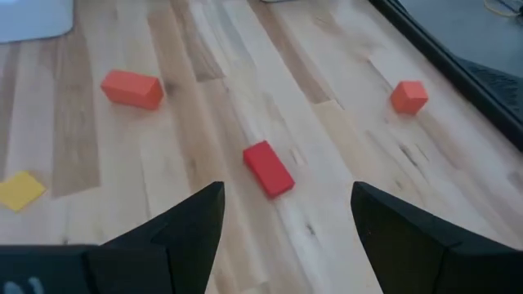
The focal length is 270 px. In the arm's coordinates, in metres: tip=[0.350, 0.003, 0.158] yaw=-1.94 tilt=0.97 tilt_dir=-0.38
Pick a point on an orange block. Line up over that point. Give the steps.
Orange block: at (129, 88)
Spot straight below the gripper: (273, 272)
Offset right in the picture ≈ -0.169 m
Offset up in the picture ≈ 0.191 m
Picture right, in the arm's axes = (cos(yaw), sin(yaw)) = (cos(-1.94), sin(-1.94)) = (-0.361, -0.933)
Picture up, in the arm's axes = (-sin(yaw), cos(yaw)) = (0.933, -0.361)
Move = offset right × picture right + offset up × picture up = -0.169 × (-0.361, -0.933) + 0.191 × (0.933, -0.361) = (0.239, 0.089) m
New position = tip + move = (0.350, 0.003) + (0.239, 0.089) = (0.589, 0.092) m
Length of the move = √(0.239² + 0.089²) = 0.255 m
Lined up to begin with (within 0.02 m)? 0.255 ≥ 0.02, so no
